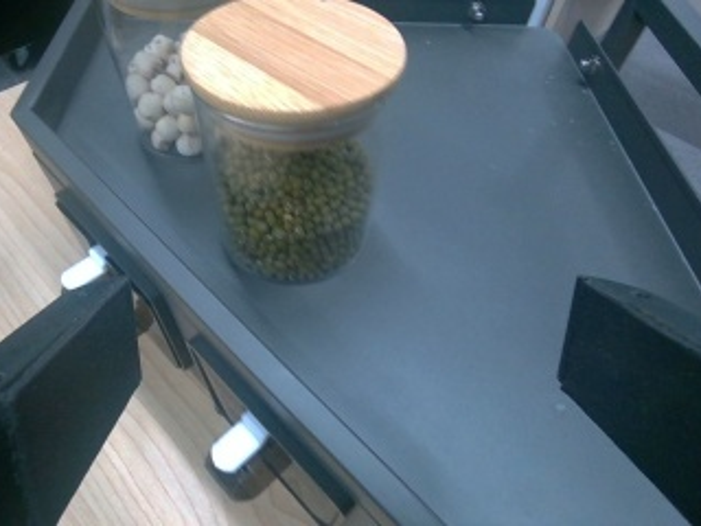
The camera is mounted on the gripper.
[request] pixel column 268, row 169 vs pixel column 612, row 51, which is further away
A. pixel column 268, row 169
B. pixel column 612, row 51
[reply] B. pixel column 612, row 51
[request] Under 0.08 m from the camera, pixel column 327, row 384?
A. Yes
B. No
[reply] B. No
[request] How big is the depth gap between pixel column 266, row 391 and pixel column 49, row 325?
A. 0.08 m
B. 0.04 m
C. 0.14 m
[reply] A. 0.08 m
